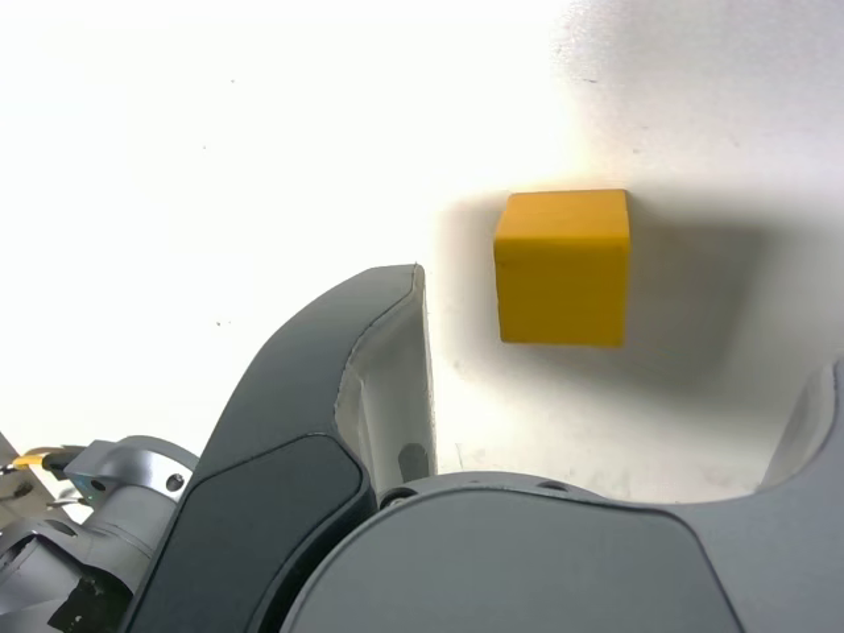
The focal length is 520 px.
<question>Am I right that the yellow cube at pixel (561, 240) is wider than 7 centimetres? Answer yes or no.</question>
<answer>No.</answer>
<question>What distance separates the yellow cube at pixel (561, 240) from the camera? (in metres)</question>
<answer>Somewhere near 0.155 metres.</answer>
